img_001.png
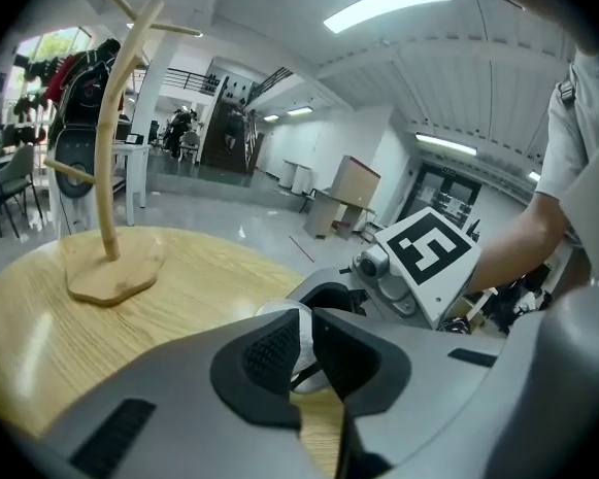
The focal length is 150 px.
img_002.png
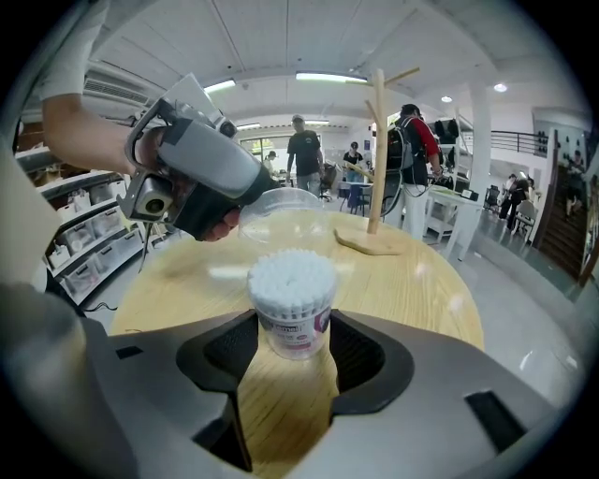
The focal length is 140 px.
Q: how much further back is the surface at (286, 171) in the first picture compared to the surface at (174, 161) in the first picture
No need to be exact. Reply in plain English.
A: Looks like 1.3 metres.
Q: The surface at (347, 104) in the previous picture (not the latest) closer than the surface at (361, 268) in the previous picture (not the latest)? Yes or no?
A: no
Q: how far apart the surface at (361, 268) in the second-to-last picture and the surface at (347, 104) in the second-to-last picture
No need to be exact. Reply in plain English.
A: About 4.0 metres apart.
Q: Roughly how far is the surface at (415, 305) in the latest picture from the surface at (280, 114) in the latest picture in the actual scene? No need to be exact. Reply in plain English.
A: I get 4.8 metres.
